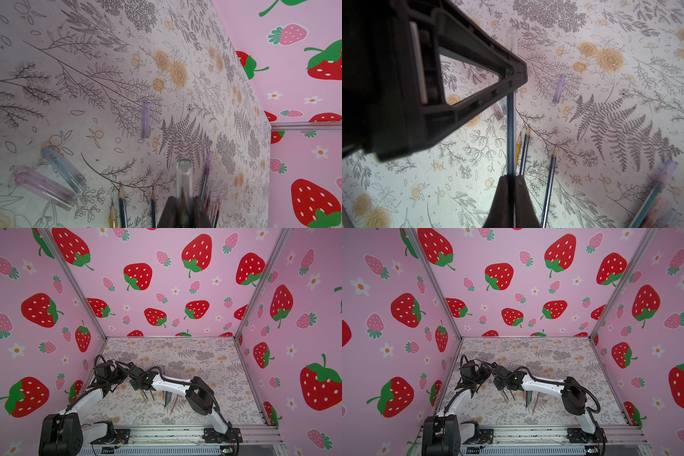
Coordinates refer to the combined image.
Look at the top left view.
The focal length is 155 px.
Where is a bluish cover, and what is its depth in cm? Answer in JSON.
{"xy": [64, 171], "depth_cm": 13.8}
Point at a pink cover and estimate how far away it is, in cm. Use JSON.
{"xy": [43, 191], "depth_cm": 12.4}
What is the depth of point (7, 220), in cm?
11.2
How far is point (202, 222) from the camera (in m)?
0.070
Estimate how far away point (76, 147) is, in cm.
14.6
